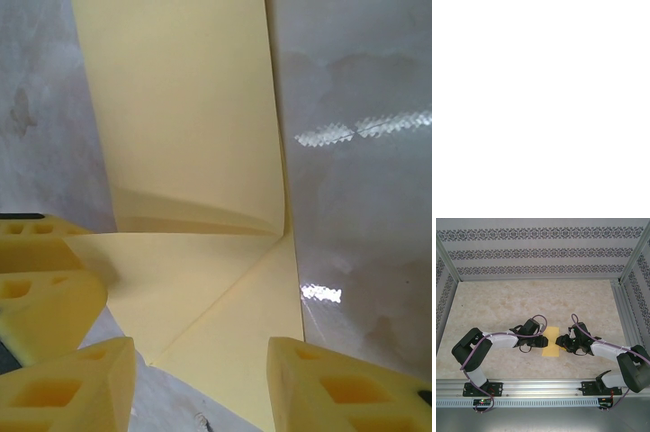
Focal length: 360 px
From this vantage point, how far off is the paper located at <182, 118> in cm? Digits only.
12.1

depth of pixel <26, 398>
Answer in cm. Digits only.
6.5

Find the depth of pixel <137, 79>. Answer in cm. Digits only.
13.2

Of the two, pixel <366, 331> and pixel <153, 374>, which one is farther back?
pixel <153, 374>

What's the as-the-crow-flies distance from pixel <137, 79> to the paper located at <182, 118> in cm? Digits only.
2.8

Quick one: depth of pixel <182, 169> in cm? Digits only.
12.8

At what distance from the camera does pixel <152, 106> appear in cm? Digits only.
13.0

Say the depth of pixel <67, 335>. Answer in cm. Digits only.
11.7

